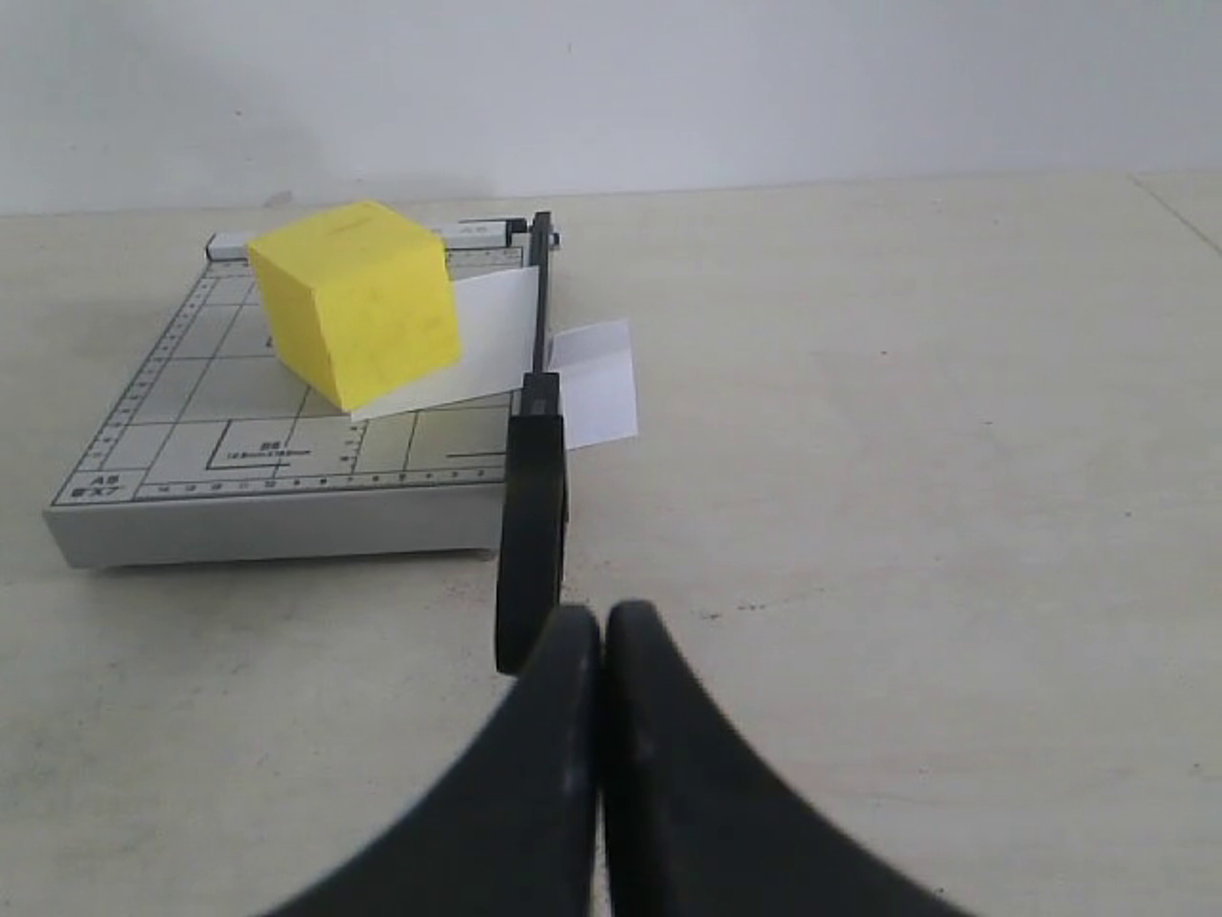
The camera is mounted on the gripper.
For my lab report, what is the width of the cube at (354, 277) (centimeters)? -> 8.1 cm.
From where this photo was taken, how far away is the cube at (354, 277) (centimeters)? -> 37.5 cm.
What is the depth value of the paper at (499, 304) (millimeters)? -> 470 mm.
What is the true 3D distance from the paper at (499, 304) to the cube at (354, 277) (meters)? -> 0.106 m.
